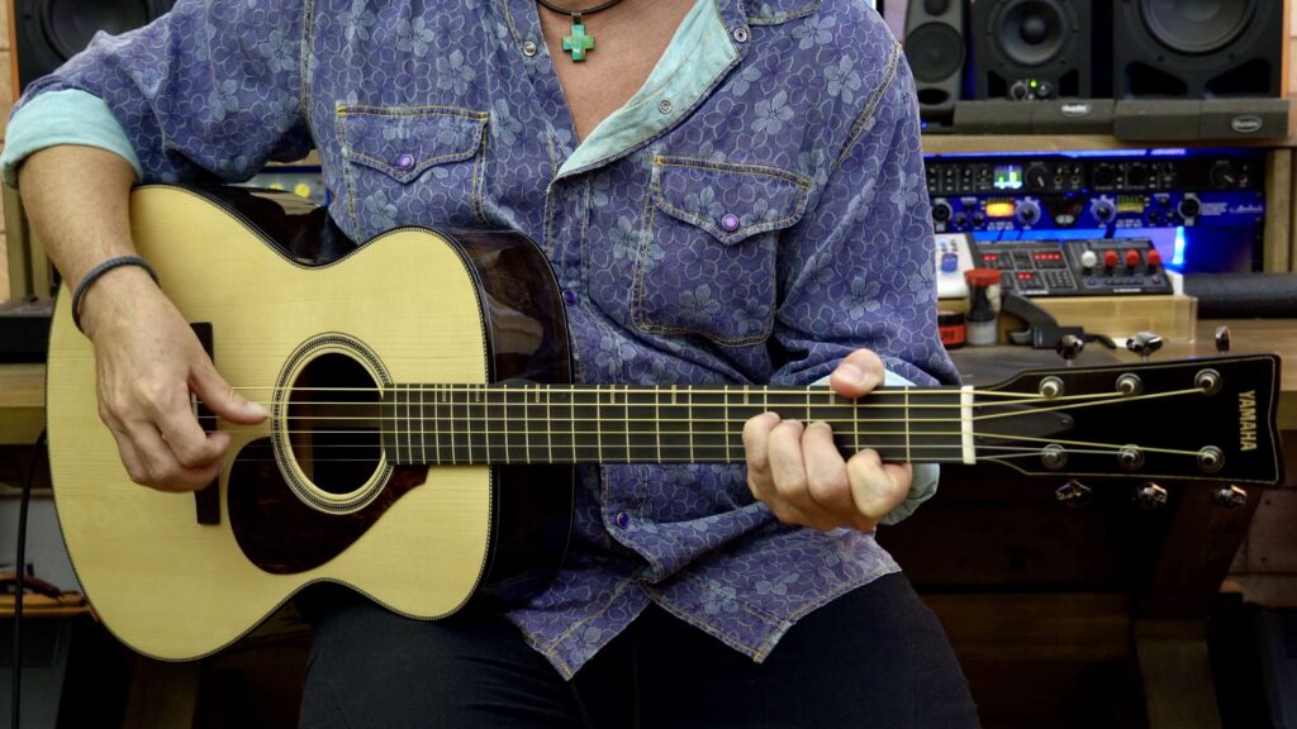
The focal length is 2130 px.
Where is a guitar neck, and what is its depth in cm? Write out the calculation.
Location: (655, 422)
Edge pixels: (385, 422), (967, 422)
Span in pixels = 967 − 385 = 582 px
Real span ≈ 46.7 cm
Depth = focal length × real span ÷ span in pixels = 2130 × 46.7 ÷ 582 = 170.9 cm
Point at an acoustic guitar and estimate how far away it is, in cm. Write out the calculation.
Location: (492, 422)
Edge pixels: (56, 430), (1273, 413)
Span in pixels = √((1273 − 56)² + (430 − 413)²) = 1217 px
Real span ≈ 100.7 cm
Depth = focal length × real span ÷ span in pixels = 2130 × 100.7 ÷ 1217 = 176.2 cm
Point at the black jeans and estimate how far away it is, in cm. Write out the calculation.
Location: (644, 673)
Edge pixels: (307, 679), (960, 673)
Span in pixels = √((960 − 307)² + (679 − 673)²) = 653 px
Real span ≈ 53.3 cm
Depth = focal length × real span ÷ span in pixels = 2130 × 53.3 ÷ 653 = 173.9 cm
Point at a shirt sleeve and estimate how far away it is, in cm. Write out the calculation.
Location: (865, 255)
Edge pixels: (826, 373), (897, 49)
Span in pixels = √((897 − 826)² + (373 − 49)²) = 332 px
Real span ≈ 28.9 cm
Depth = focal length × real span ÷ span in pixels = 2130 × 28.9 ÷ 332 = 185.4 cm
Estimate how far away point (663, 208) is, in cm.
185.0
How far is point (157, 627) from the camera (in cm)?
186.5
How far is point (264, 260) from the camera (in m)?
1.86
